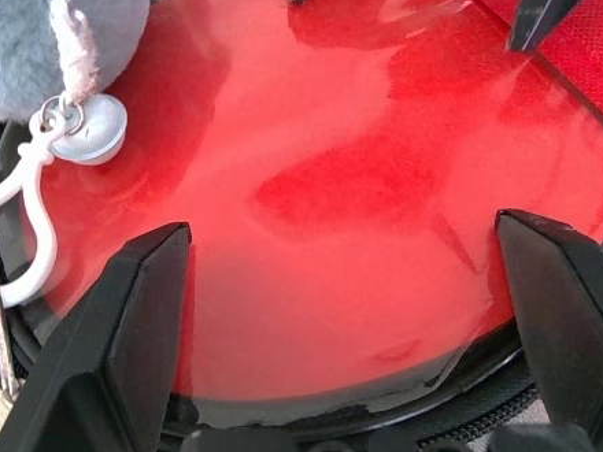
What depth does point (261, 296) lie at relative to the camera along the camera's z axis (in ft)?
0.421

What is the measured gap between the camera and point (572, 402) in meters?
0.087

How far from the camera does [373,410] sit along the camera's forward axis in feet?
0.375

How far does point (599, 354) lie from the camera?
8.0cm

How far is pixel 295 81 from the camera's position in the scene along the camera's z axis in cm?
15.8

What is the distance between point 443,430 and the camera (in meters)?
0.110

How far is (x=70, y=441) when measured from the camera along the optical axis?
75mm

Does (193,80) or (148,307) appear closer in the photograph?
(148,307)

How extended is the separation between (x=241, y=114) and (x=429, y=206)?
0.059 m

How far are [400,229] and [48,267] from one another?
8.5 centimetres

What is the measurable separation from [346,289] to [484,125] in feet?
0.195

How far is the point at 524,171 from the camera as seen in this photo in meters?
0.135

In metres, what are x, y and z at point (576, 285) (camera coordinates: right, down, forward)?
(0.045, 0.010, 0.089)

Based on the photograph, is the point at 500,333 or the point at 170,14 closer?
the point at 500,333

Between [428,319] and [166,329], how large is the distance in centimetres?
5.7

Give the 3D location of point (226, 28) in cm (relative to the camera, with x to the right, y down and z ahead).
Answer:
(-2.4, -6.4, 17.2)

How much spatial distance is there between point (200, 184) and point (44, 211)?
4.0 cm

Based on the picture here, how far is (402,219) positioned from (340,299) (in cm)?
2.5

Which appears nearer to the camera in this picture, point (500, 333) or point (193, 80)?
point (500, 333)

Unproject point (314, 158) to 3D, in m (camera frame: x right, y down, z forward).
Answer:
(0.003, -0.018, 0.145)

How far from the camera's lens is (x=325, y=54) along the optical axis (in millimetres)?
163
